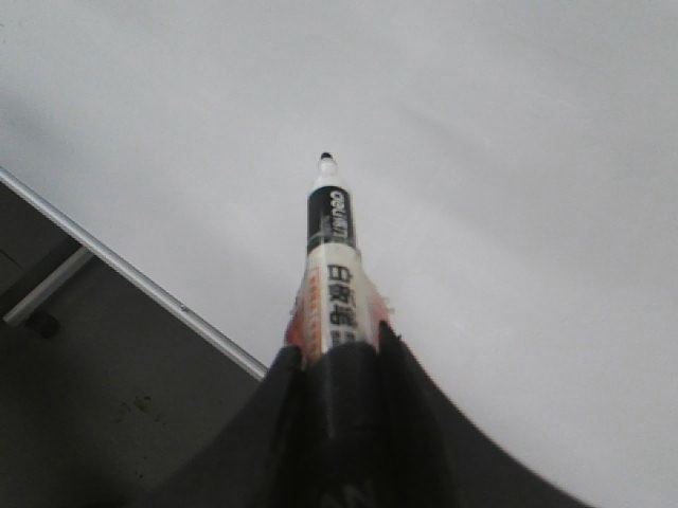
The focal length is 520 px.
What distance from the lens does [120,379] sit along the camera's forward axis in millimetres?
1142

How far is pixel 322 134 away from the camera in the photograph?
0.329m

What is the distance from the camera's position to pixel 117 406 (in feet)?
3.649

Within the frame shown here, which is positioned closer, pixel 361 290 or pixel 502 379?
pixel 361 290

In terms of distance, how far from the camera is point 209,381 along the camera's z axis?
3.721 ft

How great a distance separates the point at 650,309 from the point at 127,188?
39.3 cm

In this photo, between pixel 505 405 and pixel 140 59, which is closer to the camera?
pixel 505 405

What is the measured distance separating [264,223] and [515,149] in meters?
0.186

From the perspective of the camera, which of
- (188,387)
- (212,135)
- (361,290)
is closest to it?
(361,290)

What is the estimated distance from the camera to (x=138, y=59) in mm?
391

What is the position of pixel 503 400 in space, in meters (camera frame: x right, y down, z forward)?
(0.103, 0.098, 0.323)

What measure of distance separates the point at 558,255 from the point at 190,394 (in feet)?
3.282

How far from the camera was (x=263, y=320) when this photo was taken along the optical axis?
41.9 centimetres

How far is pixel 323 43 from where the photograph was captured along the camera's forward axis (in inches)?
12.24

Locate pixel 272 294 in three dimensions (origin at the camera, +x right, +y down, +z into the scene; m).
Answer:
(-0.049, 0.041, 0.404)

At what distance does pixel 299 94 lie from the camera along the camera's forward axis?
329mm

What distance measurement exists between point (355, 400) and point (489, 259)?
22.4 cm
